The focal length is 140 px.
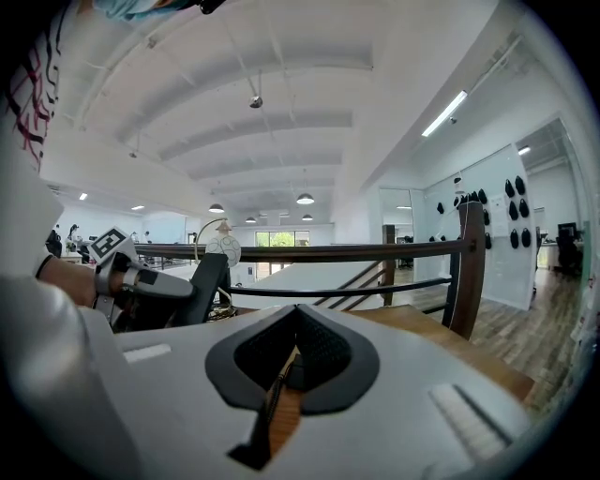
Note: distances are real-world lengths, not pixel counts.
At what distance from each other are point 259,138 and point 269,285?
145.19 inches

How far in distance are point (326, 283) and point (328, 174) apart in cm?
444.4

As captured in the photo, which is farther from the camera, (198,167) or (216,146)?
(198,167)

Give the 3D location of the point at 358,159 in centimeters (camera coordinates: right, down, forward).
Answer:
(135.6, -175.9, 281.2)

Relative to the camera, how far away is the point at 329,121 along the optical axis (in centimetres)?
282.9

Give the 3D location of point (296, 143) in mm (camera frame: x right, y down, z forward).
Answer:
(-43, -2681, 3603)

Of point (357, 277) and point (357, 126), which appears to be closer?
point (357, 277)

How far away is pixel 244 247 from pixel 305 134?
3779mm

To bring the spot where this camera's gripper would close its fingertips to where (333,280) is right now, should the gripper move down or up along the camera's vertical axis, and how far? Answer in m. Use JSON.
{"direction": "down", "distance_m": 0.620}

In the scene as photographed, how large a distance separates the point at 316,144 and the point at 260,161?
6.310 ft

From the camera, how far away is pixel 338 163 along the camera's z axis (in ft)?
14.77

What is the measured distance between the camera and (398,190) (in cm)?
324.5

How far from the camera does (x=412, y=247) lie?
0.64m

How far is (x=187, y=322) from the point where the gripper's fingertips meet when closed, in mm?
136

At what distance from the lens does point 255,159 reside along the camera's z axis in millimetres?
4197

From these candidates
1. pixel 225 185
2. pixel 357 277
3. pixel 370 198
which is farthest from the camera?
pixel 225 185

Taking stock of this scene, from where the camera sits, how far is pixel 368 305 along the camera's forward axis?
6.456 ft

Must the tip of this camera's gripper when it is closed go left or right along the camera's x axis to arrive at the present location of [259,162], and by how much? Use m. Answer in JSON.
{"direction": "left", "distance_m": 1.308}

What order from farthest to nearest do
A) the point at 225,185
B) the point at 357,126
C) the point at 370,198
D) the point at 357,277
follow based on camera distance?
the point at 225,185, the point at 370,198, the point at 357,126, the point at 357,277

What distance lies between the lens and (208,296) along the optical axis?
0.15 m

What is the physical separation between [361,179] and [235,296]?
10.897 feet

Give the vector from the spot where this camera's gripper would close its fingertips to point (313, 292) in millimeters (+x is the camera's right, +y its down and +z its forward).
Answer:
(86, 227, 597)

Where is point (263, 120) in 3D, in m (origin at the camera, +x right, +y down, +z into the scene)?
(-0.820, -2.813, 2.769)

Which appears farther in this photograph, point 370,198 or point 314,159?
point 314,159

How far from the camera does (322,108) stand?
248.0 cm

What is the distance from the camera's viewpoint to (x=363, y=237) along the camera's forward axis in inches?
138.40

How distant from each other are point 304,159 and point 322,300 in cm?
419.9
